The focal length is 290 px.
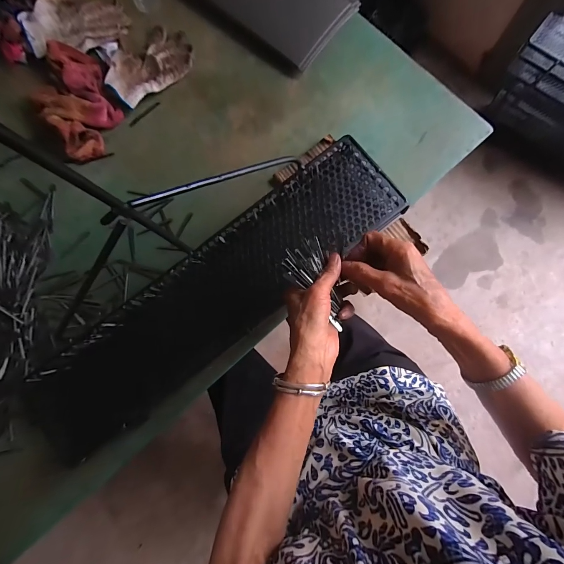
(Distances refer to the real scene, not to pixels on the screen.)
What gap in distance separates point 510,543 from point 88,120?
30.24 inches

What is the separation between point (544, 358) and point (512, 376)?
3.162ft

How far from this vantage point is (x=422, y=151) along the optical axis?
515mm

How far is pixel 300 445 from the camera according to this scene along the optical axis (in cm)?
29.8

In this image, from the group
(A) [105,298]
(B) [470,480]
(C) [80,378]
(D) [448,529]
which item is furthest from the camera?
(A) [105,298]

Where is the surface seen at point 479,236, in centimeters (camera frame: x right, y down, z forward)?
(75.2, -16.9, 108.5)

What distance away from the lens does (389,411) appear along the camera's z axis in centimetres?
41.9

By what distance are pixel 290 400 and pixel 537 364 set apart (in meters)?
1.13

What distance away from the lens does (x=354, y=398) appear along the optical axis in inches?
18.62

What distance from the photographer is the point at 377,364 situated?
18.71 inches

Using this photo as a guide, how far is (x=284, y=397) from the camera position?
29.7cm

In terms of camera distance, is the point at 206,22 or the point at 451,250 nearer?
the point at 206,22

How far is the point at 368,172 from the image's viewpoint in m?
0.44

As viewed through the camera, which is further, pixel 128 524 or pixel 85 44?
pixel 128 524

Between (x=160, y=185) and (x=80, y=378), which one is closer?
(x=80, y=378)

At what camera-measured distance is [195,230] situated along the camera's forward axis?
0.52 meters

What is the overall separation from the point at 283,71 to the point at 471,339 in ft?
1.79

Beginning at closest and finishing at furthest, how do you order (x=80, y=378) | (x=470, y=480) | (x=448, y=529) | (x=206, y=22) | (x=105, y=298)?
(x=448, y=529) < (x=470, y=480) < (x=80, y=378) < (x=105, y=298) < (x=206, y=22)

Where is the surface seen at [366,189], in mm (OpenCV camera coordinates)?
(127, -136, 436)

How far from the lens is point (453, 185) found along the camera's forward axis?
3.500 ft

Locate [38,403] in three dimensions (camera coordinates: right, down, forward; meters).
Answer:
(-0.368, 0.186, 0.455)

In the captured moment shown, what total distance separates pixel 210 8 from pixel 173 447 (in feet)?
3.80

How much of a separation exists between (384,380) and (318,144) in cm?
41.5
